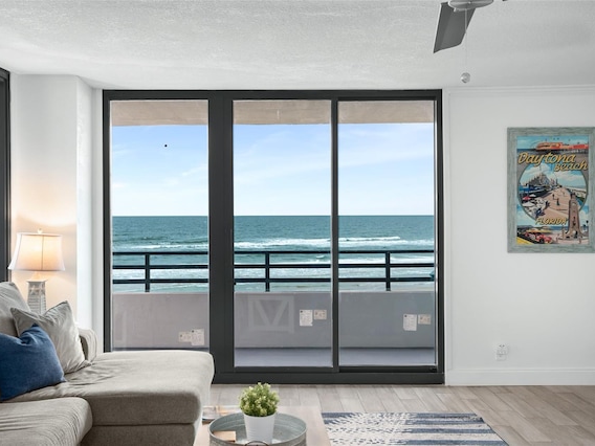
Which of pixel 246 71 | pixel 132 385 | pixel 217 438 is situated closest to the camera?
pixel 217 438

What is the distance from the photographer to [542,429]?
445 centimetres

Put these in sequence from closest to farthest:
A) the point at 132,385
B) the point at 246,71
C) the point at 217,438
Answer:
the point at 217,438 < the point at 132,385 < the point at 246,71

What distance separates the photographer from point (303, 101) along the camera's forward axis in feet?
18.9

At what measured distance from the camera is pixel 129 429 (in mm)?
3482

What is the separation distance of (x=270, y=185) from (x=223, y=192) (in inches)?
15.8

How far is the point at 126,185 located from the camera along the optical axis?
5.67 meters

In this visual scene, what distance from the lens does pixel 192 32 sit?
3974mm

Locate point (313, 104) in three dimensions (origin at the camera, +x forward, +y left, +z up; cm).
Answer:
(577, -14, 101)

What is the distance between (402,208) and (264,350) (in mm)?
1676

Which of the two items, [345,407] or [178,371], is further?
[345,407]

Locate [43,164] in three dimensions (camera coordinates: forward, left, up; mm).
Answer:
(5104, 1920, 440)

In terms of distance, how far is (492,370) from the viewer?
223 inches

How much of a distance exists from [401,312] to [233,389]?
1.57 m

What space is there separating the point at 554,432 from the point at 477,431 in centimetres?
49

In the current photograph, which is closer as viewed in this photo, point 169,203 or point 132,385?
point 132,385

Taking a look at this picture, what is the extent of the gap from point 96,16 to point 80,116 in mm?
1697

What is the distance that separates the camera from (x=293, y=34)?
4.01m

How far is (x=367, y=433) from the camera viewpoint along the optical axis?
434 centimetres

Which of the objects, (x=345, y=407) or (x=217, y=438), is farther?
(x=345, y=407)

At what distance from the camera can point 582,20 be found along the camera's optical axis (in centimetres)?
382

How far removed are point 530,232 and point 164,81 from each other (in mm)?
3199

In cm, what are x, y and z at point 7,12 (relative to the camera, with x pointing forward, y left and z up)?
(357, 153, 112)
